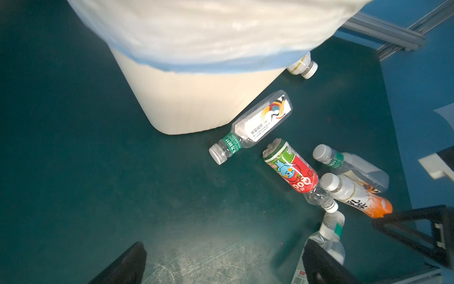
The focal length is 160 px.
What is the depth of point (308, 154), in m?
0.429
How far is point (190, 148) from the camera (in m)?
0.339
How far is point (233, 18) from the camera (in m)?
0.088
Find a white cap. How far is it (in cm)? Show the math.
Location: (216, 152)
Endpoints: (211, 146), (224, 161)
Apparent size = √((224 - 211)² + (161 - 146)²) = 20 px
Real size ≈ 3.9 cm
Depth = focal length × real size / apparent size = 160 × 3.9 / 20 = 31.2 cm
